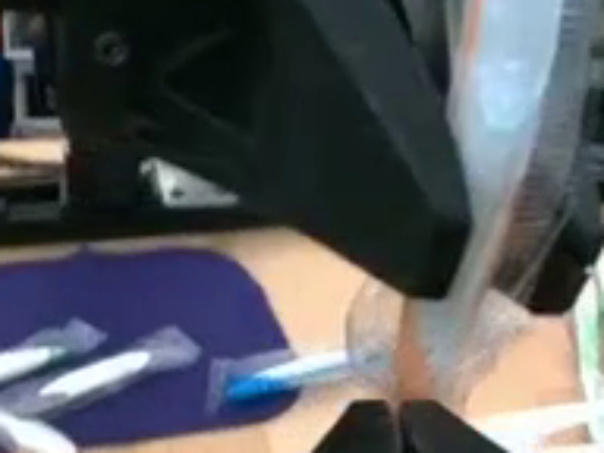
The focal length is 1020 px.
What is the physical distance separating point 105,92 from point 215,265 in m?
0.477

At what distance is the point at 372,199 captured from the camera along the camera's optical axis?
0.107 meters

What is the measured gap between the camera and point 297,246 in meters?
0.649

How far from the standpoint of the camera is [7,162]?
73.1 cm

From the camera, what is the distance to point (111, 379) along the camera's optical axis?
50.0 centimetres

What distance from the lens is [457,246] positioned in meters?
0.100

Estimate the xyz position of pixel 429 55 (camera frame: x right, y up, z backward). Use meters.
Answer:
(0.015, 0.020, -0.119)

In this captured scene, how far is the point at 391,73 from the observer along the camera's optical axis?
4.36 inches

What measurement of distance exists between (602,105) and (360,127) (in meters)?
0.110

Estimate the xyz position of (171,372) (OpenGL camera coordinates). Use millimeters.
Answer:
(-67, -75, -519)

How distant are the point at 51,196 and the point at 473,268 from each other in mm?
601

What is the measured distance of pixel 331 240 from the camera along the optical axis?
0.114m

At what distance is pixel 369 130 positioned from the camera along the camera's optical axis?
0.107m

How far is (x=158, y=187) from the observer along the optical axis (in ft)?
2.214

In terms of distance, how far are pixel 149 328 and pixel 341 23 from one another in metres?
0.458

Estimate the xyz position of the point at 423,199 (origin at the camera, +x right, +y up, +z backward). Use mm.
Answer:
(12, 3, -100)
